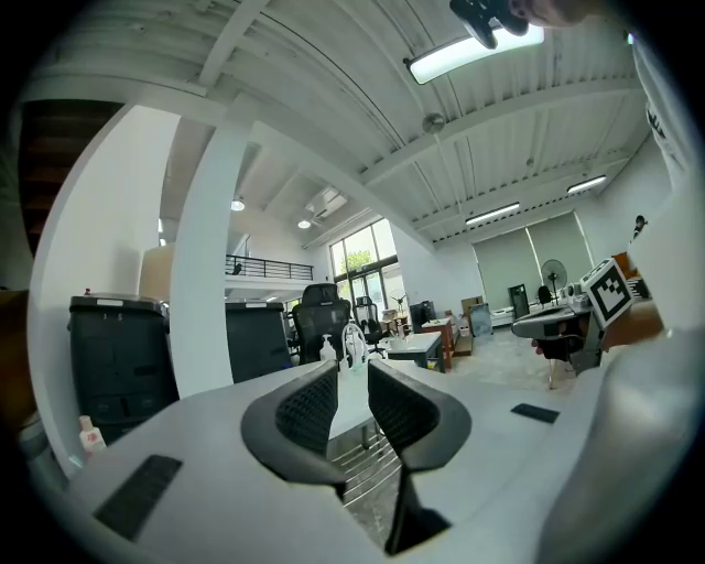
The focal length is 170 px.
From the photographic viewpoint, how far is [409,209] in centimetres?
307.6

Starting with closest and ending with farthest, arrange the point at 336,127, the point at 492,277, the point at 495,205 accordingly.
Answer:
1. the point at 336,127
2. the point at 495,205
3. the point at 492,277

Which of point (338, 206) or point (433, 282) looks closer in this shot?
point (433, 282)

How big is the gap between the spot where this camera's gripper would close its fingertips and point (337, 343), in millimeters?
1474

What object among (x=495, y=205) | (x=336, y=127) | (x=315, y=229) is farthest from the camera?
(x=315, y=229)

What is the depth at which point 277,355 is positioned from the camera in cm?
100.1

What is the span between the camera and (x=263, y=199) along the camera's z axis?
19.246ft

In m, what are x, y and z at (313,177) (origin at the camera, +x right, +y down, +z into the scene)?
(-1.386, -3.596, 5.196)

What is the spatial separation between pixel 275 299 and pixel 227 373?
233.64 inches

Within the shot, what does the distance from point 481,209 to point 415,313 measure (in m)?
3.20

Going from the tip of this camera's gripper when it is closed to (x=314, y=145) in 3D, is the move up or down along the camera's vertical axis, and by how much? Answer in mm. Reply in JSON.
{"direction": "up", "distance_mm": 1380}

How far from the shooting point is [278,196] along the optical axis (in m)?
5.71

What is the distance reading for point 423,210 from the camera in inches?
124.77

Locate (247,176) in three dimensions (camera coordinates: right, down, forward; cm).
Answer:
(-361.2, -356.7, 459.8)

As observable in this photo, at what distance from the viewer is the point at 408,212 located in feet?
10.36

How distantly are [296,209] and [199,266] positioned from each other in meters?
6.95

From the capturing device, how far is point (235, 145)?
699 mm

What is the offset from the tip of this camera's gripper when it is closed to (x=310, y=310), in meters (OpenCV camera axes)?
(-0.354, 0.178, 1.194)

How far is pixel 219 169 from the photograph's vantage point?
2.053 feet

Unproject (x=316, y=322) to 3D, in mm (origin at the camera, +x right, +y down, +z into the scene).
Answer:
(-304, 341, 1348)

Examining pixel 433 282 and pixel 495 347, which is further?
pixel 433 282

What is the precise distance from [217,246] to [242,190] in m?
6.44

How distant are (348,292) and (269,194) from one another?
4982mm

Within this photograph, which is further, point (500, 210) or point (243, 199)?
point (243, 199)

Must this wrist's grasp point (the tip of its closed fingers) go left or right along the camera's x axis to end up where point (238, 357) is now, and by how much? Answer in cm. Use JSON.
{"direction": "left", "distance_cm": 66.4}

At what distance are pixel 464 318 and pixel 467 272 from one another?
1450 millimetres

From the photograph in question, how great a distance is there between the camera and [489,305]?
4.25m
